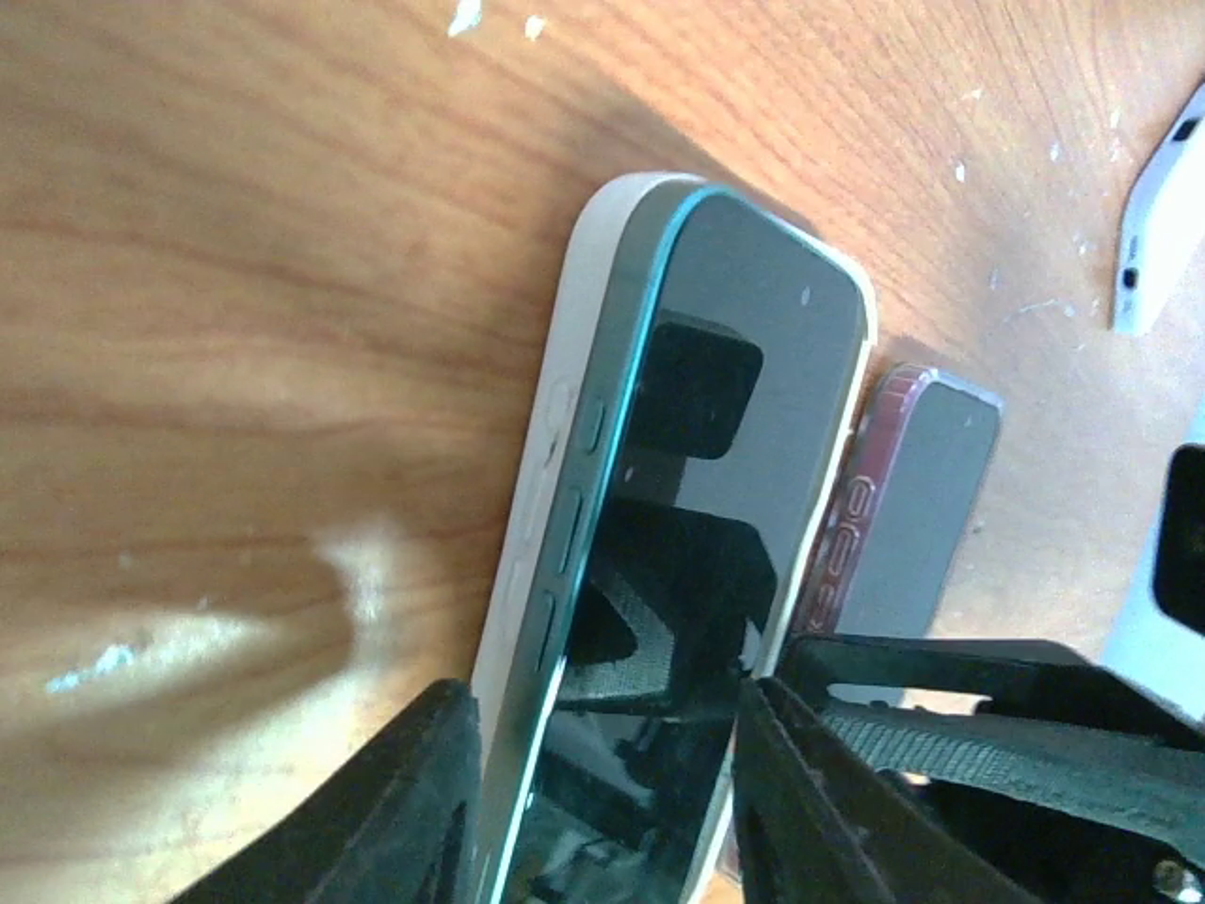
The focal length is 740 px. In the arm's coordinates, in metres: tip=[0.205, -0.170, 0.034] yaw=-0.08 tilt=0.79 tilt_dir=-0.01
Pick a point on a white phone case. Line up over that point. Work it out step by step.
White phone case: at (533, 509)
Spot straight below the gripper: (546, 682)
Offset right in the image ≈ 0.006 m
Offset up in the image ≈ 0.022 m
Image right, in the arm's axes = (cos(yaw), sin(yaw)) = (cos(-0.08), sin(-0.08)) = (0.997, -0.080)
Image up, in the arm's axes = (-sin(yaw), cos(yaw)) = (0.080, 0.997)
Move = offset right * image right + offset up * image up = 0.006 * (0.997, -0.080) + 0.022 * (0.080, 0.997) = (0.008, 0.021) m
Target = tip + move = (0.205, -0.170) + (0.008, 0.021) = (0.213, -0.149) m
Length of the move = sqrt(0.008^2 + 0.021^2) = 0.022 m
Already lined up (within 0.02 m)? 0.022 >= 0.02, so no
